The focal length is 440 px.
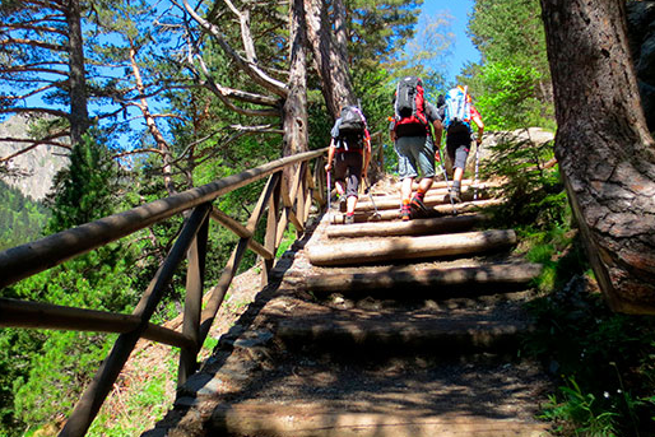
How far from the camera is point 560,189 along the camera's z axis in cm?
424

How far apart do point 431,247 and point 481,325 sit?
1.39 meters

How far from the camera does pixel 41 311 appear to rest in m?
1.51

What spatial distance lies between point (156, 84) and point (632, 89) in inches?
465

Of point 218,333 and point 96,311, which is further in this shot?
point 218,333

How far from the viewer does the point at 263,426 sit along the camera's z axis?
6.96 feet

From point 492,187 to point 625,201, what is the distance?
3.29 metres

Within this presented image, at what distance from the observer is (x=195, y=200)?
2.63 metres

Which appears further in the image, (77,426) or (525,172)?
(525,172)

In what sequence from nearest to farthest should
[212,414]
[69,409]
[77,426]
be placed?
[77,426]
[212,414]
[69,409]

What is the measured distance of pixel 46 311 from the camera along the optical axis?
1.53m

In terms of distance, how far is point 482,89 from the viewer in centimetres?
2523

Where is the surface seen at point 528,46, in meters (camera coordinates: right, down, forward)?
(8.20, -7.06, 18.08)

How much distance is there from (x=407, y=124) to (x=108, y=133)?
11321mm

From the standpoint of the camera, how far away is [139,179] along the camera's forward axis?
1315 centimetres

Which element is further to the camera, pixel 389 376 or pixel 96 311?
pixel 389 376

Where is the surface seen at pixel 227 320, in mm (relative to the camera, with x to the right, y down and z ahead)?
(-1197, 1212, 5304)

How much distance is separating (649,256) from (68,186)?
8324 mm

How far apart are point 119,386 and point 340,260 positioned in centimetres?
391

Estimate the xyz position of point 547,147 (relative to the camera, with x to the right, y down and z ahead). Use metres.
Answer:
(2.06, -0.67, 4.17)

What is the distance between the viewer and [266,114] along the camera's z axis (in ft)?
32.2

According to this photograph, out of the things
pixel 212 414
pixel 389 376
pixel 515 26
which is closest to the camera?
pixel 212 414

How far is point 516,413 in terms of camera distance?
2082 millimetres
